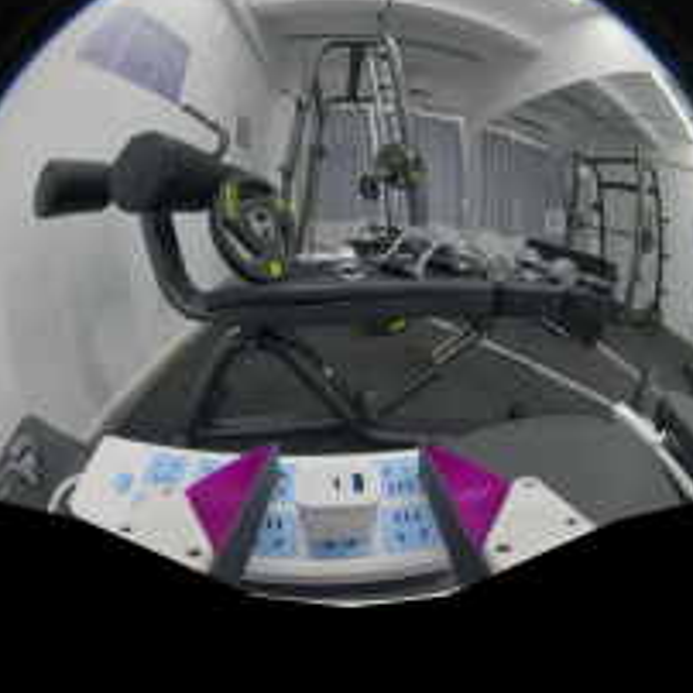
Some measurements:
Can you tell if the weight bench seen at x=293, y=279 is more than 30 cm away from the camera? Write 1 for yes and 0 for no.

1

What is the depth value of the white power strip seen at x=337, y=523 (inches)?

It's about 5.5 in away.

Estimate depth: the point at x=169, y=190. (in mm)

Maybe 361 mm.

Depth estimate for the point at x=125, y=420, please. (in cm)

Close to 96.7 cm.

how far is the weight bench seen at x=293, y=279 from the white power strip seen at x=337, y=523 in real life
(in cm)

Just about 53.7 cm.

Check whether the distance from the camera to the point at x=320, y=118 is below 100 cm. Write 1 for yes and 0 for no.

0

